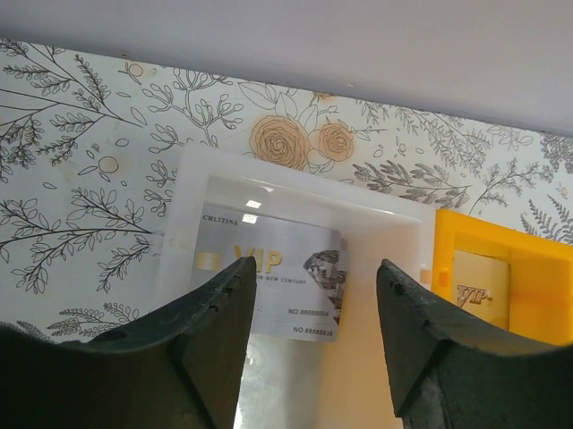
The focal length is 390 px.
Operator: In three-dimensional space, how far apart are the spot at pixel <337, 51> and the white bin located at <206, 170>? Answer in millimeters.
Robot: 127 mm
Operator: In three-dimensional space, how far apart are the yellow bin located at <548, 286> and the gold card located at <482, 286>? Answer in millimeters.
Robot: 40 mm
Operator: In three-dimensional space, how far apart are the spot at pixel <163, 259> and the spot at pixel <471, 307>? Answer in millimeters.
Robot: 189 mm
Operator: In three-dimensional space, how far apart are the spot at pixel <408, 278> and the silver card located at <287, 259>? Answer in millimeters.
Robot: 101 mm
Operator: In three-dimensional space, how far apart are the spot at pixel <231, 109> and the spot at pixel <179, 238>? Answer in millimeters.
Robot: 120 mm
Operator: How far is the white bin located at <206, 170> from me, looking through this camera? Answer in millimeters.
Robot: 143 mm
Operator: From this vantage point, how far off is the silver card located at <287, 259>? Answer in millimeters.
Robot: 211 mm
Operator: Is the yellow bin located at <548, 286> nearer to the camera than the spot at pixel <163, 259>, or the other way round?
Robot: the spot at pixel <163, 259>
